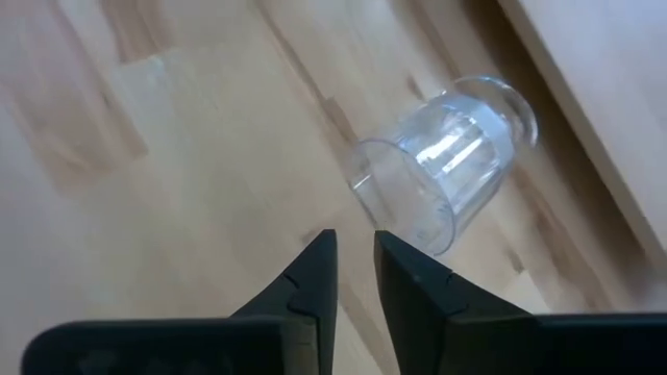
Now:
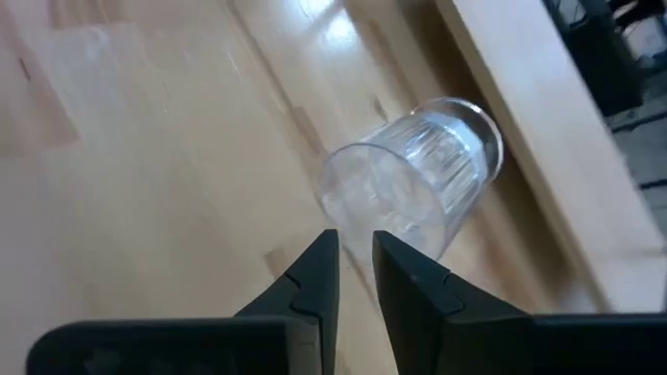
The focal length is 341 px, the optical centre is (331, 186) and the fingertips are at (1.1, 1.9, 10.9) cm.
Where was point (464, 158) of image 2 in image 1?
[482, 145]
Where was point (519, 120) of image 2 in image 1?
[576, 91]
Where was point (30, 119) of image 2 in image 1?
[114, 140]
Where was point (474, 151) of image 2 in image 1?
[495, 135]
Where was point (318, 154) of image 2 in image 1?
[347, 140]
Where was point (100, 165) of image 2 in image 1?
[165, 172]
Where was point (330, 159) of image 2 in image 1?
[357, 148]
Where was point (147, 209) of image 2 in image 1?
[203, 205]
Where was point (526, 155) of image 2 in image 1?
[582, 124]
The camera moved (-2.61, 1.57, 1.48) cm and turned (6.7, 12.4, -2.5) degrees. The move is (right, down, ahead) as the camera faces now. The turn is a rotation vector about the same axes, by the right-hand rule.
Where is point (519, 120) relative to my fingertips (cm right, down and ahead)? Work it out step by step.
Match in image 1: (576, 91)
Lens distortion: small
With the camera's turn undone = (576, 91) rotated by (-6.7, -12.4, 2.5) degrees = (476, 149)
Parallax in x = 476 - 519 = -43 px
Pixels from centre = 476 - 331 = 145 px
Depth = (focal length × move right - pixels from centre × move ahead) / parallax = (341 × (-2.61) - 145 × 1.48) / (-43) = (-890.01 - 214.6) / (-43) = -1104.61 / (-43) = 25.7 cm
Right of the camera ≈ 14.4 cm
Down from the camera ≈ -5.0 cm
Offset = (right, down, depth) - fingertips = (14.4, -5.0, 25.7) - (1.1, 1.9, 10.9) = (13.3, -6.9, 14.8) cm
Between the fingers? no
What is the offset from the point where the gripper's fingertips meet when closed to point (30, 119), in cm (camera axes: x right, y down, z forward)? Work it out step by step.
Match in image 1: (114, 140)
Lens distortion: small
With the camera's turn undone = (114, 140) rotated by (-6.7, -12.4, 2.5) degrees = (-3, 163)
Parallax in y = 163 - 119 = 44 px
Pixels from centre = 163 - 186 = -23 px
Depth = (focal length × move down - pixels from centre × move ahead) / parallax = (341 × 1.57 - (-23) × 1.48) / 44 = (535.37 - (-34.04)) / 44 = 569.41 / 44 = 12.9 cm
Right of the camera ≈ -11.6 cm
Down from the camera ≈ -2.6 cm
Offset = (right, down, depth) - fingertips = (-11.6, -2.6, 12.9) - (1.1, 1.9, 10.9) = (-12.7, -4.5, 2.0) cm
Between the fingers? no
